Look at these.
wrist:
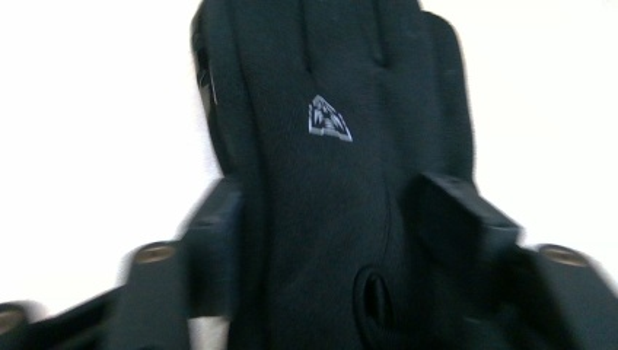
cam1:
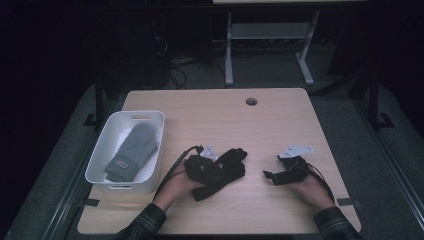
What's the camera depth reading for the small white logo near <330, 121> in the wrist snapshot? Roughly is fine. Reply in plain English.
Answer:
The depth is 10 cm.
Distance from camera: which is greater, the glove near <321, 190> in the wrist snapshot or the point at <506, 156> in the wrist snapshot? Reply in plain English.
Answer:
The point at <506, 156> in the wrist snapshot is more distant.
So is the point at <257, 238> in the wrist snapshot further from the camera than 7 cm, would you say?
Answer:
Yes.
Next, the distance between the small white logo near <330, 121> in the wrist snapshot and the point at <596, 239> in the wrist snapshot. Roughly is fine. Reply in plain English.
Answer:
Straight line: 11 cm.
